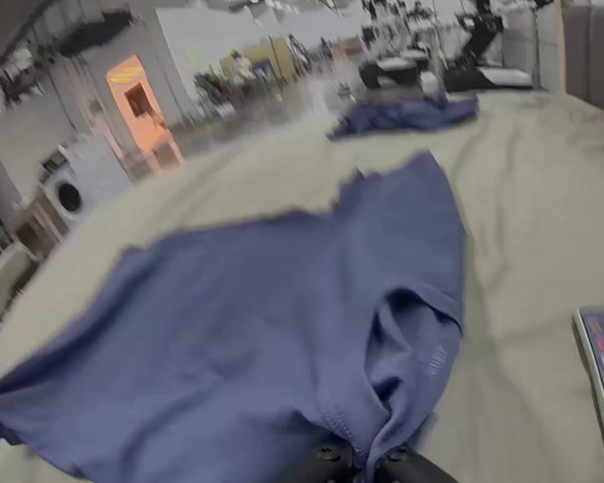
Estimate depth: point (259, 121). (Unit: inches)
157.4 inches.
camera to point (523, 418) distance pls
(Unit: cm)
13.3 centimetres.
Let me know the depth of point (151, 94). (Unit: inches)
245.6 inches.
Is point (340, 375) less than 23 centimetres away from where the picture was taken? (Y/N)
Y.
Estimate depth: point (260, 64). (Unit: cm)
602.4 centimetres.
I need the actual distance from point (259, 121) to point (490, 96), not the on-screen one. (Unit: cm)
360.0 centimetres.
